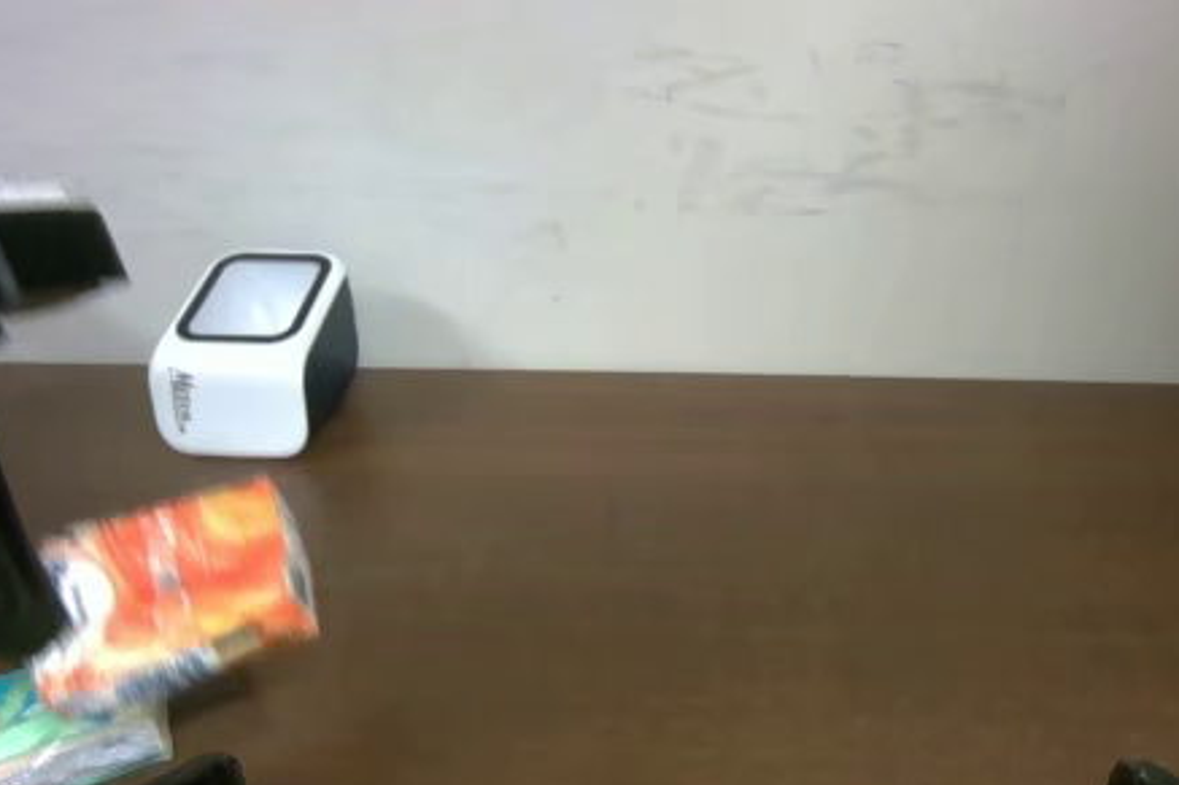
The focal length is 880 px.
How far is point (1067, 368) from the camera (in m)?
0.629
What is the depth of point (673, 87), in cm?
53.8
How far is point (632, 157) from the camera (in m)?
0.561
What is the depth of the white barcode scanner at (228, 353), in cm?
50.9
